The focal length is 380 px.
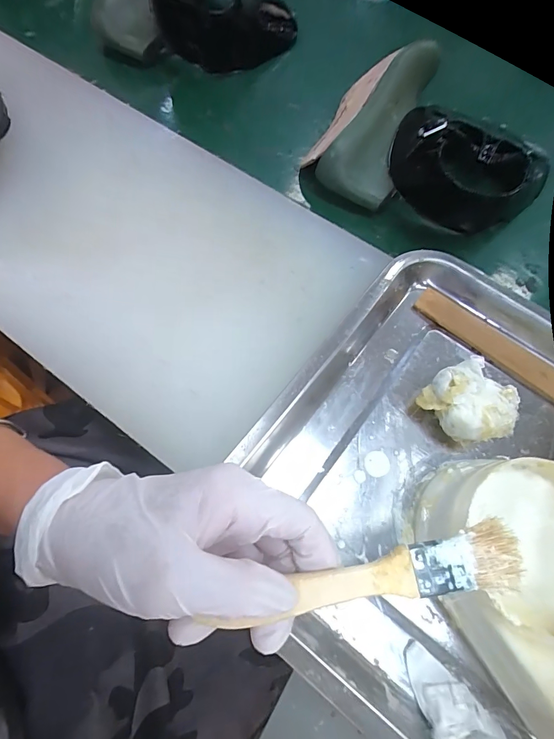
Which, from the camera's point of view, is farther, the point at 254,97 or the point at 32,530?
the point at 254,97

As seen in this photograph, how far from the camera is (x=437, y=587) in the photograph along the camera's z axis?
0.550 feet

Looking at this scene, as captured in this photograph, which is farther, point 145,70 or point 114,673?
point 145,70

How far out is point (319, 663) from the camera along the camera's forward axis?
0.197 meters

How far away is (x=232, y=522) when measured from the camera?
16.3cm

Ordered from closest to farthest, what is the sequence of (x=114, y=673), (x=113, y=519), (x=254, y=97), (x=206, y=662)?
1. (x=113, y=519)
2. (x=114, y=673)
3. (x=206, y=662)
4. (x=254, y=97)

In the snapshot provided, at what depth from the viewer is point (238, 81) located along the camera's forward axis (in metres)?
0.479

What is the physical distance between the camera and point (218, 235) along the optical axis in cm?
33.2

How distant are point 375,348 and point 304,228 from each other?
0.126 m

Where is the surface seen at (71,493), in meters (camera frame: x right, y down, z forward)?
(-0.090, 0.054, 0.168)

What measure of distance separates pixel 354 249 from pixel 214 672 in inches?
14.51

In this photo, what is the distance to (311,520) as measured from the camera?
0.562 ft

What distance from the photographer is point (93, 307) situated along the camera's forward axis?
306mm

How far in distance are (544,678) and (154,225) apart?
1.272 feet

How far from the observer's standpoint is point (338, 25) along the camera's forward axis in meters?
0.446

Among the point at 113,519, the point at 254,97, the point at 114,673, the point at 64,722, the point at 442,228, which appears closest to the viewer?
the point at 113,519

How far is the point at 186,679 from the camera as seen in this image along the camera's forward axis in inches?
11.81

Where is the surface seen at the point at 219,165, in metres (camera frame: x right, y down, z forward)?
(-0.054, -0.195, 0.365)

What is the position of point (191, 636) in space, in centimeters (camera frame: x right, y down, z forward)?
(-3.8, 12.0, 17.1)

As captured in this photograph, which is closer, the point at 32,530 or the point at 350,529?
the point at 32,530

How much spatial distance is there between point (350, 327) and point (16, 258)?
0.290 meters

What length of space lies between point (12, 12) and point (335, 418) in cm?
79.2

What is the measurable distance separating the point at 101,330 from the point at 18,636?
0.207 meters
